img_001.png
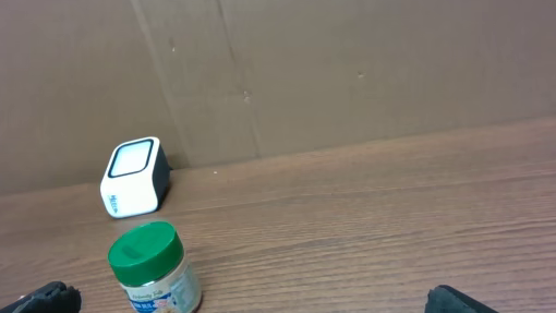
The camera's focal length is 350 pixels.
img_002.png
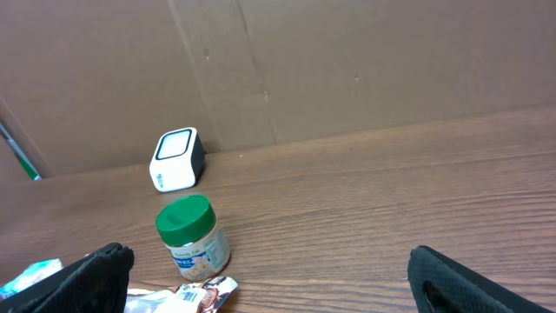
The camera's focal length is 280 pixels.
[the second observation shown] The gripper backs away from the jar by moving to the right.
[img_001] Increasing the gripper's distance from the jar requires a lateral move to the right.
